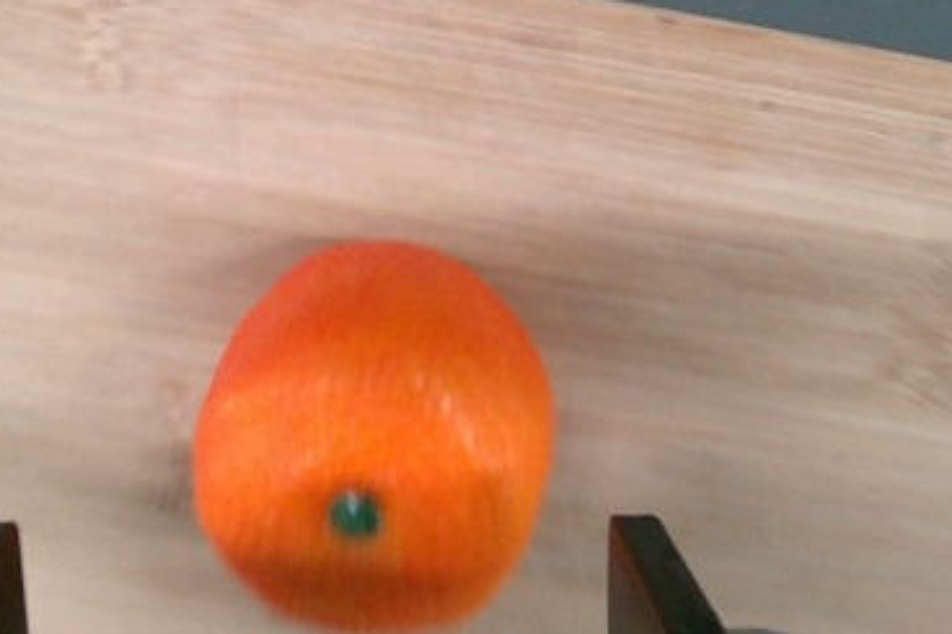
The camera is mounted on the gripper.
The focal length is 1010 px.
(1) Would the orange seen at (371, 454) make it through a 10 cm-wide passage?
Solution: yes
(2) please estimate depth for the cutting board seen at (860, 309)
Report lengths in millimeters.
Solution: 211
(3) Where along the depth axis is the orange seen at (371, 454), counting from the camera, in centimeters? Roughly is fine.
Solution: 16
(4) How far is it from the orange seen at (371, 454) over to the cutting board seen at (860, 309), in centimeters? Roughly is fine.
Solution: 11
